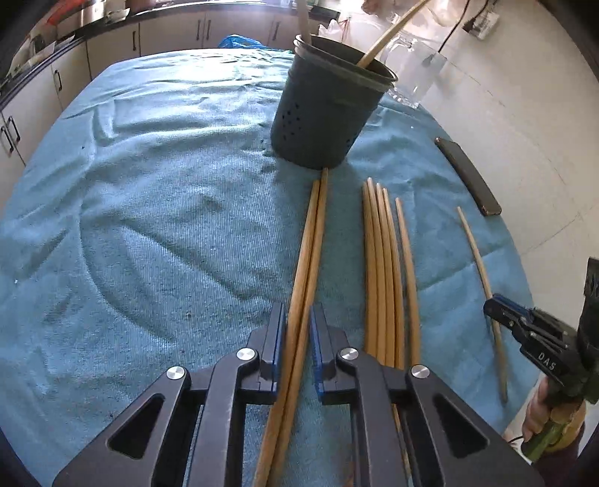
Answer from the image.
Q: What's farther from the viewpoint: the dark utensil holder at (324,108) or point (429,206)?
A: Point (429,206).
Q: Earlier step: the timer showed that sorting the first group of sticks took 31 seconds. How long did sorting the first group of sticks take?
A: Sorting the first group of sticks took 31 seconds.
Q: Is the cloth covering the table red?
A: No, it is blue.
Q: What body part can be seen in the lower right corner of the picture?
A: Hand
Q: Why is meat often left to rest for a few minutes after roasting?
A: Resting helps the meat keep more of its juices when it is cut.
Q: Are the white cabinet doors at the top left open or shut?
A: Shut
